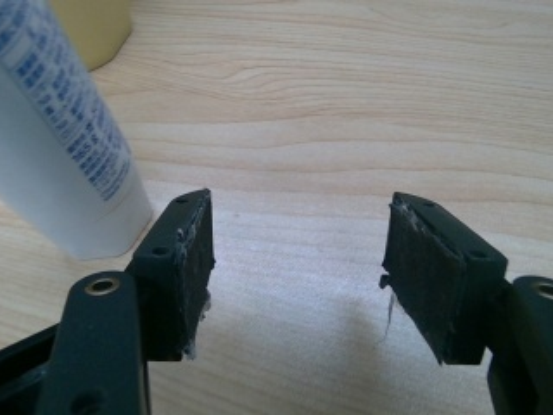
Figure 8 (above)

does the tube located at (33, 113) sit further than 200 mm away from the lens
No.
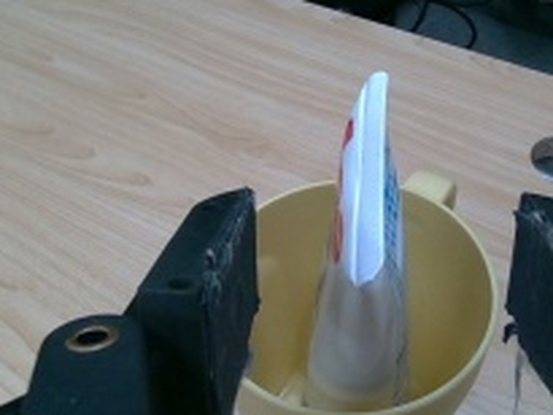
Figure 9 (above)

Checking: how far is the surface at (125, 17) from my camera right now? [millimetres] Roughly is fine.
The surface at (125, 17) sits about 512 mm away.
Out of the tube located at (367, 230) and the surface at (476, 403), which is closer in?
Should be the tube located at (367, 230).
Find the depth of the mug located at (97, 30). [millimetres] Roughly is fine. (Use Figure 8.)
The camera is 179 mm from the mug located at (97, 30).
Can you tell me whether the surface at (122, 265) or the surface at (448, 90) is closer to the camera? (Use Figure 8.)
The surface at (122, 265) sits closer.
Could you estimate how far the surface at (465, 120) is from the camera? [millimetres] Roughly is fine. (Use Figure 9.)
379 mm, roughly.
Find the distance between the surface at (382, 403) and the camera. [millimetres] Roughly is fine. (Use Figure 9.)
The camera is 148 mm from the surface at (382, 403).
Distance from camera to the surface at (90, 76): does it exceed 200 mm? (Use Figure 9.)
Yes.
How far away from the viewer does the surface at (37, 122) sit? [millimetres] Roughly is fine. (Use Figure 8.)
81 mm.
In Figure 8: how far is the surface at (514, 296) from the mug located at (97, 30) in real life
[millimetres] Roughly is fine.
About 198 mm, straight-line.
